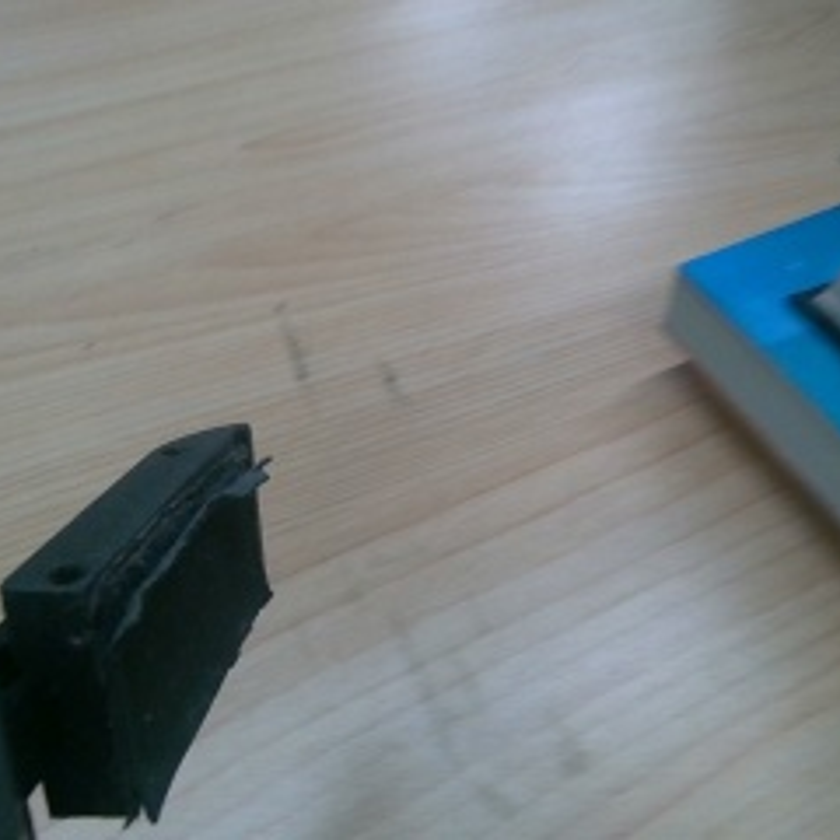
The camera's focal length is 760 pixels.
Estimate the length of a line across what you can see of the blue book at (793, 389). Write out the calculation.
True size ≈ 6.3 cm
Endpoints: (761, 235), (816, 495)
Size in the image = √((816 − 761)² + (495 − 235)²) = 266 px
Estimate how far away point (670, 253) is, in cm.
23.0
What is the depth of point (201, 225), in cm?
23.7
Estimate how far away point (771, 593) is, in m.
0.164
